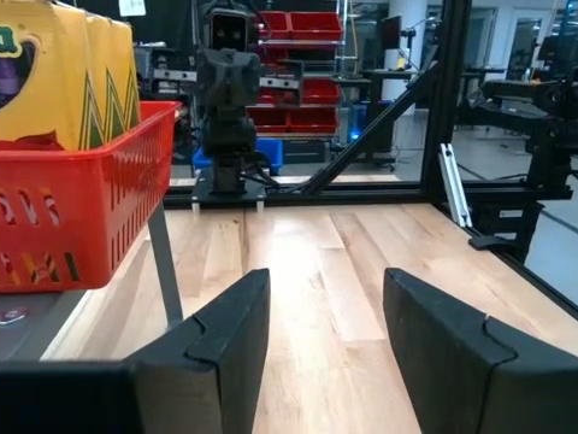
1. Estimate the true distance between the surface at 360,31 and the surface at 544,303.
About 4474 mm.
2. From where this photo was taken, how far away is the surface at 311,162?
About 3771 mm.
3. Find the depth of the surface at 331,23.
About 3912 mm.
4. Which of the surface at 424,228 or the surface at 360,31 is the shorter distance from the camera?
The surface at 424,228.
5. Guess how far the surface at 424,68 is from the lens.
About 628 mm.
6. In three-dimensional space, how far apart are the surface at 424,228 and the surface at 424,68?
About 261 mm.
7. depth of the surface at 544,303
About 411 mm.
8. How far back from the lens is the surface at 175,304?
About 372 mm.
